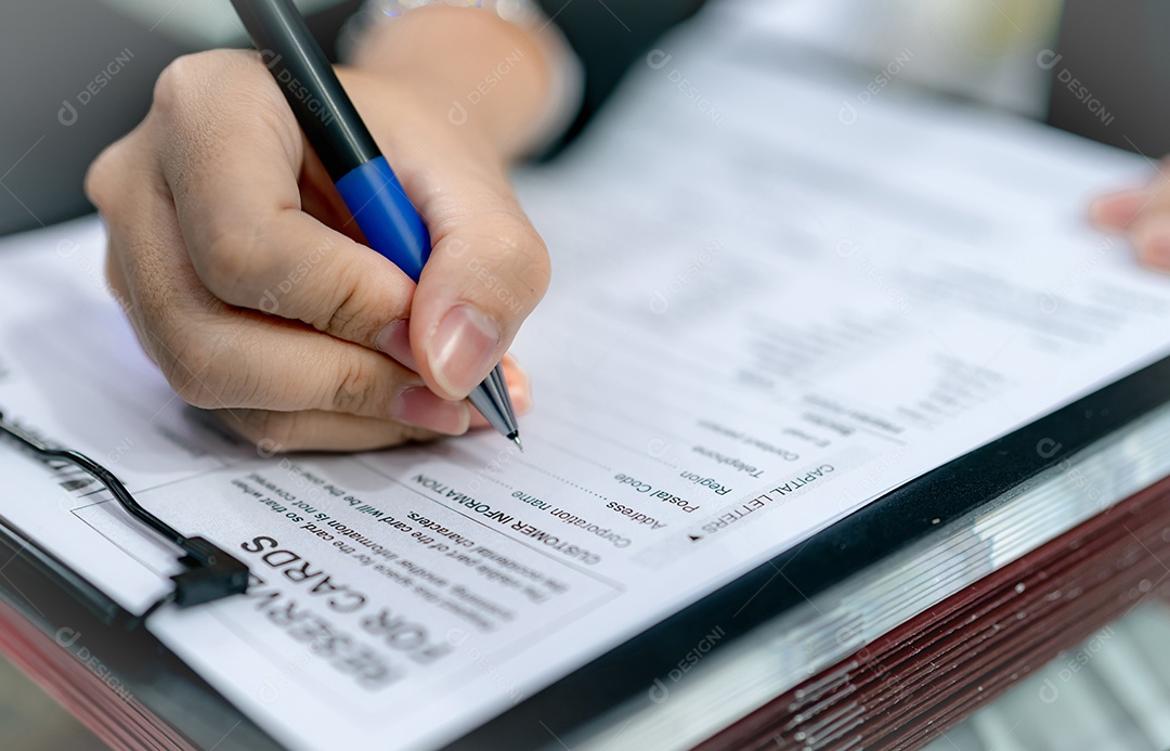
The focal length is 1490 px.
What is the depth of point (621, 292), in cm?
37.6
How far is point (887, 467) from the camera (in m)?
0.29
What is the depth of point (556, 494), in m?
0.29
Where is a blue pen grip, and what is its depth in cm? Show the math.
Position in the image: (386, 216)
Opposite edges: (355, 167), (421, 273)
Size in pixels = sqrt((421 - 355)^2 + (273 - 167)^2) = 125 px
True size ≈ 2.4 cm
Distance = focal length * true size / size in pixels = 1490 * 2.4 / 125 = 28.6 cm
